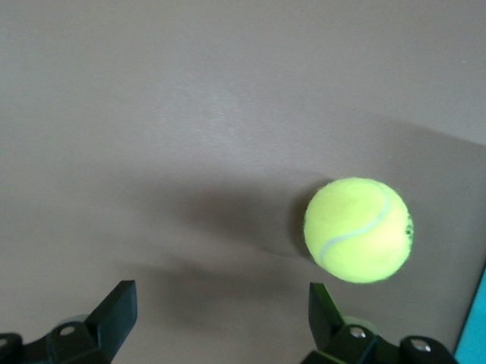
Which way should you move, and how far in each direction, so you point directly at the ball @ (x=358, y=230) (inches)?
Jog 2.9 inches to the right and 1.3 inches up.

